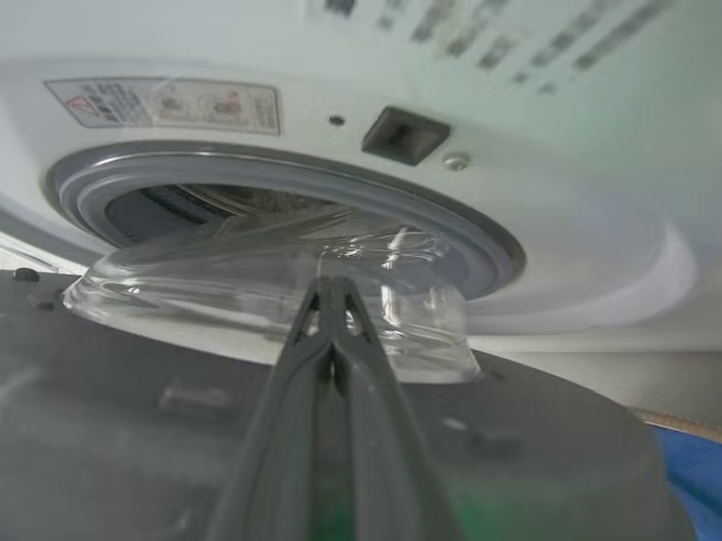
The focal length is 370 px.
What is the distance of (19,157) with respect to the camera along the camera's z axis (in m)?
0.160

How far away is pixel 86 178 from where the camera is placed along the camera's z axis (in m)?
0.177

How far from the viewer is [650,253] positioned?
191 millimetres

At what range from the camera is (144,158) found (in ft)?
0.504

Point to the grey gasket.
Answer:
[374,191]

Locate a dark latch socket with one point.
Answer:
[404,135]

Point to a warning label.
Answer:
(164, 101)
